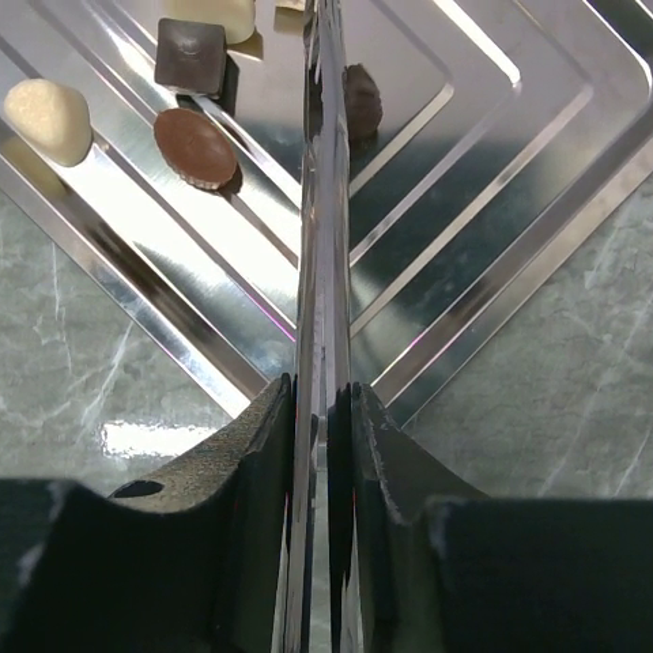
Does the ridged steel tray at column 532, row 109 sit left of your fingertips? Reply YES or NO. NO
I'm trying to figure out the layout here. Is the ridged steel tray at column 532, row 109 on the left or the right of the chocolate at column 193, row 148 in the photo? right
